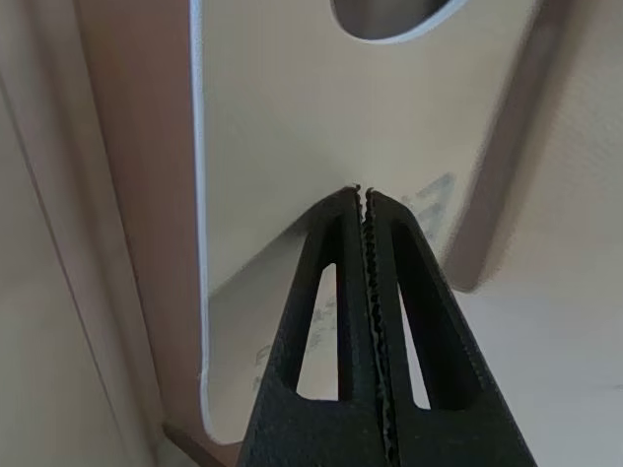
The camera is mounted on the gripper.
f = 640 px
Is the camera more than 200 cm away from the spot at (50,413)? Nope.
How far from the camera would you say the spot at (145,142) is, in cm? Roughly 63.4 cm.
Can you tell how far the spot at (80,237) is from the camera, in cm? Roughly 63.6 cm.
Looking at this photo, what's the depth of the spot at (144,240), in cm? Roughly 74.6 cm.
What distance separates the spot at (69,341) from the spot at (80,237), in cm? Roughly 13.0 cm.
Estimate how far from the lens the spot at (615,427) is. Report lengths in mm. Roughly 271 mm.
